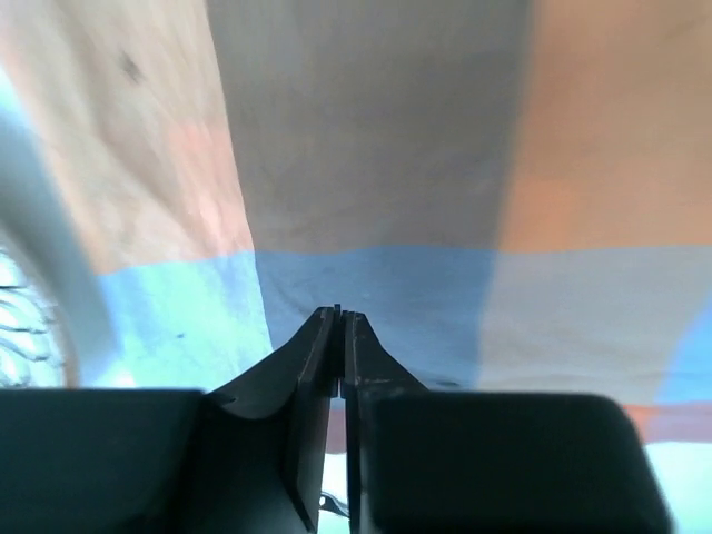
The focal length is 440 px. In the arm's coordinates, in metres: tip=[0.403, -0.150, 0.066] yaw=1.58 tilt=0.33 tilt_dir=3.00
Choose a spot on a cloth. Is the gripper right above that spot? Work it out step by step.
Cloth: at (475, 175)
Spot straight below the gripper: (338, 319)
Offset right in the picture ≈ 0.053 m
Offset up in the picture ≈ 0.037 m
Picture right, in the arm's axes = (cos(yaw), sin(yaw)) = (cos(1.58), sin(1.58)) = (-0.009, 1.000)
Picture up, in the arm's axes = (-sin(yaw), cos(yaw)) = (-1.000, -0.009)
Move = offset right × picture right + offset up × picture up = 0.053 × (-0.009, 1.000) + 0.037 × (-1.000, -0.009) = (-0.037, 0.053) m
Goal = tip + move = (0.403, -0.150) + (-0.037, 0.053) = (0.366, -0.097) m
Length of the move = √((-0.037)² + 0.053²) = 0.065 m
Lined up (within 0.02 m)? 0.065 ≥ 0.02, so no
